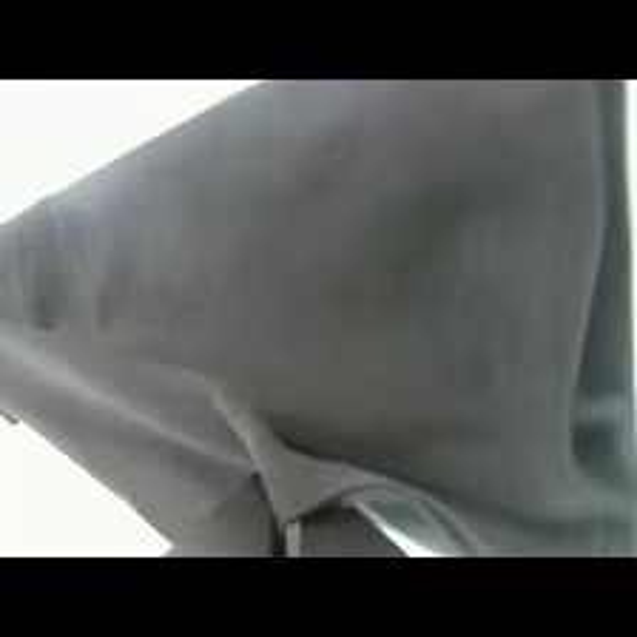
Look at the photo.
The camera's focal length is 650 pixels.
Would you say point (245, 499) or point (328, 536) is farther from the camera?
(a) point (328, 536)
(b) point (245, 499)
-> (b) point (245, 499)
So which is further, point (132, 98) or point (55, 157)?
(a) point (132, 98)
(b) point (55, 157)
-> (b) point (55, 157)
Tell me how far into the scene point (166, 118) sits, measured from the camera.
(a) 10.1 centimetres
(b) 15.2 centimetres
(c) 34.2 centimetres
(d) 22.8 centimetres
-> (c) 34.2 centimetres
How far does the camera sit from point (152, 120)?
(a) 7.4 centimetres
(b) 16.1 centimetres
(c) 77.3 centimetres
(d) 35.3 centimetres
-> (d) 35.3 centimetres
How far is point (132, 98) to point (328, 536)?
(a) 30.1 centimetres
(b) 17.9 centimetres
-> (a) 30.1 centimetres
